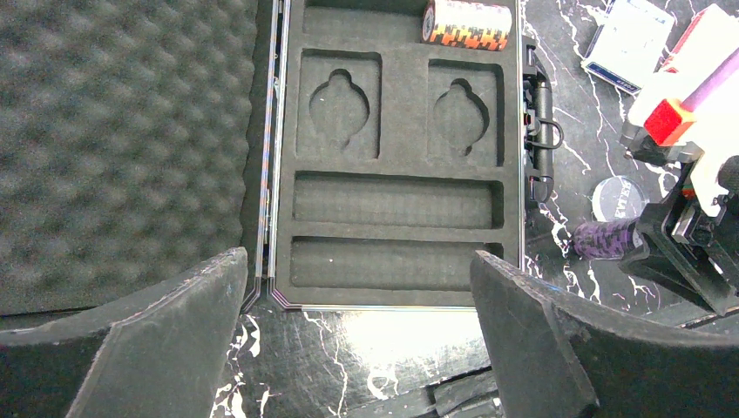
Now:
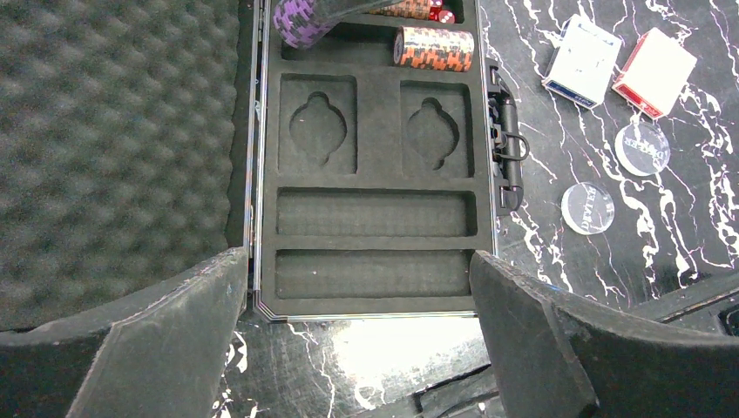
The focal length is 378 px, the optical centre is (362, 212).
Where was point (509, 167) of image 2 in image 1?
[540, 156]
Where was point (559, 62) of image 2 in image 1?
[601, 41]
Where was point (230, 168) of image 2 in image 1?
[246, 149]
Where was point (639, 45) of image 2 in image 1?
[693, 24]
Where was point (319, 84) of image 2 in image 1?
[342, 61]
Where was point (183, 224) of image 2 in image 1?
[197, 207]
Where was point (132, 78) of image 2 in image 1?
[144, 51]
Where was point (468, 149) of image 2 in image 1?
[498, 135]
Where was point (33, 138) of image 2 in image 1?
[41, 114]
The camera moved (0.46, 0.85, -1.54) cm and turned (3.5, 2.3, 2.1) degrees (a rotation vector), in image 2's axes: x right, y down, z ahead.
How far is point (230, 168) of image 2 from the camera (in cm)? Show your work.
Same point in image 1: (246, 149)
Lens distortion: small
Without the rotation = (246, 149) rotated by (-3.5, -2.3, -2.1) degrees = (228, 176)
Parallax in y = 176 − 168 = 8 px, too small to triangulate
Depth ≈ 30.9 cm
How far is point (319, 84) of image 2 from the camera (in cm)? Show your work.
Same point in image 1: (342, 61)
Lens distortion: small
Without the rotation = (342, 61) rotated by (-3.5, -2.3, -2.1) degrees = (322, 88)
Parallax in y = 88 − 84 = 4 px, too small to triangulate
Depth ≈ 34.3 cm
